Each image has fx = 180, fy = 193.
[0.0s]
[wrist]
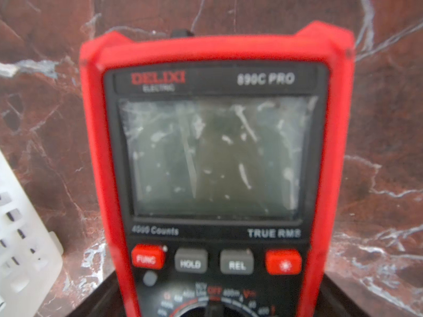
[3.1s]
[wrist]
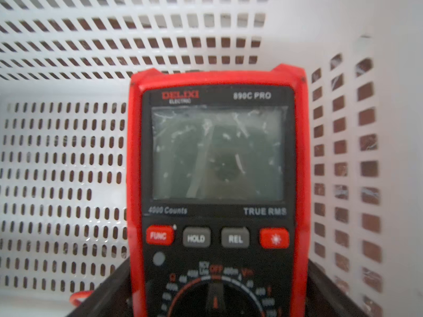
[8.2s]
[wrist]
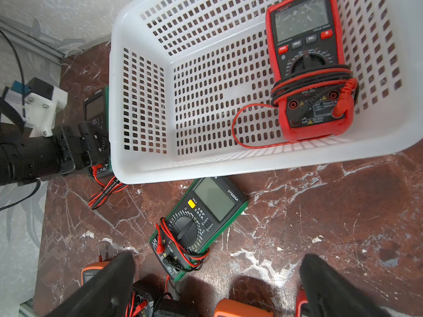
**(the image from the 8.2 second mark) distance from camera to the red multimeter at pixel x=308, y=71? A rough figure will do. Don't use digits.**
nineteen centimetres

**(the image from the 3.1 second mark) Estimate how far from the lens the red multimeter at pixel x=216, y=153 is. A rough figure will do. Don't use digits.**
seven centimetres

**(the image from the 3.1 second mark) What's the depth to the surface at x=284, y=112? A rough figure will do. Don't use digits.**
seven centimetres

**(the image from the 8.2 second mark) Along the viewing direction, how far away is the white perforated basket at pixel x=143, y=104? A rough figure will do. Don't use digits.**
thirty-two centimetres

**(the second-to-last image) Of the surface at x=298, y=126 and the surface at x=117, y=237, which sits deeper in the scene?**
the surface at x=117, y=237

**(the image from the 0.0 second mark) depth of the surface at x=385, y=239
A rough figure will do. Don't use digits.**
eleven centimetres

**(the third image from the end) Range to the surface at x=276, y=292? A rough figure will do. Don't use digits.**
six centimetres

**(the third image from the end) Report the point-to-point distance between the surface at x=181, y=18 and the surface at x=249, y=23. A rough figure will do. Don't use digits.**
three centimetres

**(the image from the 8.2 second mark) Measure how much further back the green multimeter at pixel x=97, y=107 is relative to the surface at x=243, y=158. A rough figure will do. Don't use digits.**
twenty-six centimetres

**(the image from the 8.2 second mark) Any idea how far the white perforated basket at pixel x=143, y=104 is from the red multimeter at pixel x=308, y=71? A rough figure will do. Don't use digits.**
twenty-six centimetres

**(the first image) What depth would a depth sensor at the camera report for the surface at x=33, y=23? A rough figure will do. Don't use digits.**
ten centimetres

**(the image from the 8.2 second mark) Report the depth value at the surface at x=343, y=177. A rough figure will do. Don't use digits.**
twenty-three centimetres

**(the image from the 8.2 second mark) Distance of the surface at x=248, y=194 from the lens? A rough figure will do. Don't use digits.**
twenty-eight centimetres

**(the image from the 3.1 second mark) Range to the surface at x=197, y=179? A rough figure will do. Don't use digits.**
seven centimetres

